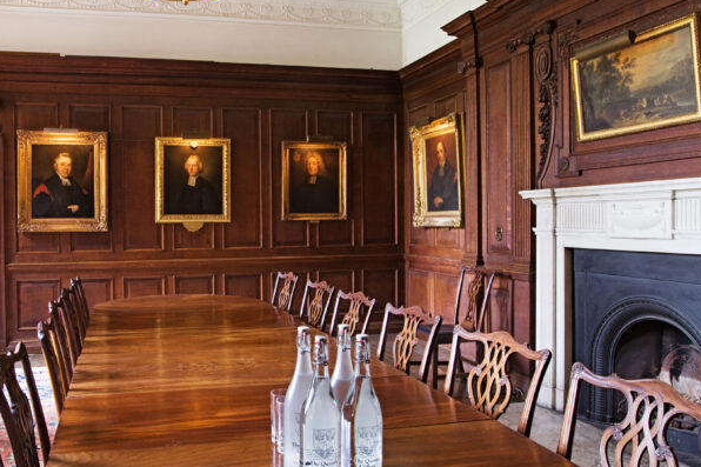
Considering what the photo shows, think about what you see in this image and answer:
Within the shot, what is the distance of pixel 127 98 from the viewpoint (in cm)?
666

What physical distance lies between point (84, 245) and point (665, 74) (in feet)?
17.7

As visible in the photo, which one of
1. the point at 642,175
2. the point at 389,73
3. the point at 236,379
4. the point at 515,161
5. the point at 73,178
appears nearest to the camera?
the point at 236,379

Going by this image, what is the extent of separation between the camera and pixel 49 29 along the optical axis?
21.0ft

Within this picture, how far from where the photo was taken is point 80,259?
6.45m

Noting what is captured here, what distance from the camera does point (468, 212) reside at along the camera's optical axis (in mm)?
6077

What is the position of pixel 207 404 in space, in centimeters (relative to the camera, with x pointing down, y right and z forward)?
(56, -47, 201)

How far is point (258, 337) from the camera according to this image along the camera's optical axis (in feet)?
10.5

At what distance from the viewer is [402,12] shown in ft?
25.6

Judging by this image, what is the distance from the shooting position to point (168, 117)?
6807 mm

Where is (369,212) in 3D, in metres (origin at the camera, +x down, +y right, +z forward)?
(-0.25, 0.20, 7.65)

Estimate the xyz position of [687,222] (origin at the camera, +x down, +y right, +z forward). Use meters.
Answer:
(-0.06, 1.86, 3.89)

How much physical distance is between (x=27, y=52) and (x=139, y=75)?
116 centimetres

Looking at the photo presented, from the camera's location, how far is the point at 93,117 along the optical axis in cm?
654

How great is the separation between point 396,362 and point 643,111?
2382 millimetres

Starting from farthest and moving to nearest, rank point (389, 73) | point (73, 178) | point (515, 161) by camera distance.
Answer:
1. point (389, 73)
2. point (73, 178)
3. point (515, 161)

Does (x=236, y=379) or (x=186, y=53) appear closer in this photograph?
(x=236, y=379)

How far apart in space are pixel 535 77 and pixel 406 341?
3.00 m

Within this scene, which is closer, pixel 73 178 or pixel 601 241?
pixel 601 241

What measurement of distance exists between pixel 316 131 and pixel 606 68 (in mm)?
3605

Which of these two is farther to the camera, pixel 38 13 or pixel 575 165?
pixel 38 13

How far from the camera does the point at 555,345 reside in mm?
4919

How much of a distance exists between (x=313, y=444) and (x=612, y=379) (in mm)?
865
